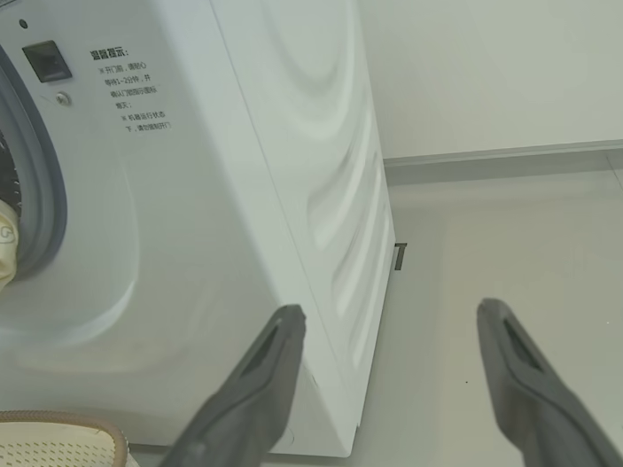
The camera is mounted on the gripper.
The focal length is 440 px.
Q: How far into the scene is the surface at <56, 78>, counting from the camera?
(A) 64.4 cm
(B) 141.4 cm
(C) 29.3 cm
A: C
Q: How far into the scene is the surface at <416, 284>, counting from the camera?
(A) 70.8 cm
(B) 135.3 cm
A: A
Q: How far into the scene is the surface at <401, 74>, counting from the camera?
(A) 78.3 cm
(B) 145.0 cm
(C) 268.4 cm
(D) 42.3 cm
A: A
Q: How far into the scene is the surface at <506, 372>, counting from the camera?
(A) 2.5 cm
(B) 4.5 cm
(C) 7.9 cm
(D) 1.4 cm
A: C
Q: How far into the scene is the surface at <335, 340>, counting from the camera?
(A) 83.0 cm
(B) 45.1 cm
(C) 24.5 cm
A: B
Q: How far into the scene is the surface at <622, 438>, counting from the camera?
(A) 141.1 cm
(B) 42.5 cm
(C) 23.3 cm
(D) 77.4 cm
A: B
